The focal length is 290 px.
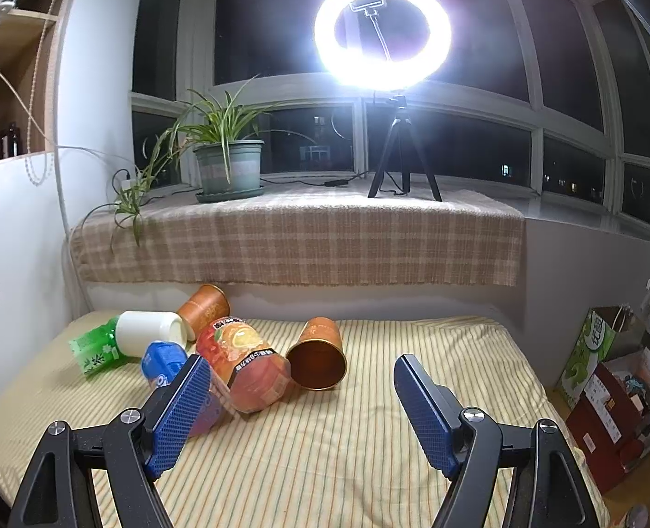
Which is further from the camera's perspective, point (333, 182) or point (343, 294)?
point (333, 182)

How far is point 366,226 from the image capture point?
42.5 centimetres

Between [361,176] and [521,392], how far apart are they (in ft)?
3.218

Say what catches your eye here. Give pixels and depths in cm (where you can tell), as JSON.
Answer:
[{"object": "green bag", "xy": [585, 353]}, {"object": "red cup", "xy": [246, 365], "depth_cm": 25.3}]

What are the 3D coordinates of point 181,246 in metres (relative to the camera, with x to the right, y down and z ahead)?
(-0.249, -0.034, 0.452)

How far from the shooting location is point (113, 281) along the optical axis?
1.592 feet

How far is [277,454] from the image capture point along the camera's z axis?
22.9 cm

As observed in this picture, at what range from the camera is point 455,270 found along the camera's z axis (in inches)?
17.29

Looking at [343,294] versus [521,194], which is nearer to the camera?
[343,294]

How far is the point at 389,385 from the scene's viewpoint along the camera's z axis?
0.320m

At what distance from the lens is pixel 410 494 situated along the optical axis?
0.590 ft

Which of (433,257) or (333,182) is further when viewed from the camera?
(333,182)

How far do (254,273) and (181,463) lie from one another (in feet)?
1.042

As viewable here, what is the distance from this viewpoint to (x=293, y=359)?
31.8 cm

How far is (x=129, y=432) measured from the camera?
5.5cm

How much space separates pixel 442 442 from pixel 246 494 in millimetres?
218

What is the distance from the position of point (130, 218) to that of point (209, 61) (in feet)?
3.128

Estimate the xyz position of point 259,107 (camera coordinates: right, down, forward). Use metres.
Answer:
(-0.254, -0.650, 1.022)
